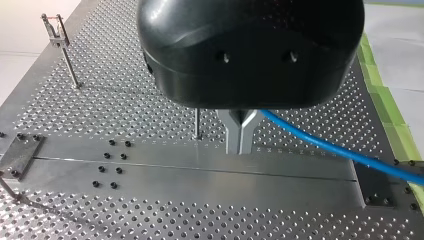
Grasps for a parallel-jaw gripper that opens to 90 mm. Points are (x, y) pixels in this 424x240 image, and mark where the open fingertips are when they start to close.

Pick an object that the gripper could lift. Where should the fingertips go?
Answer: [[40, 27], [71, 31]]

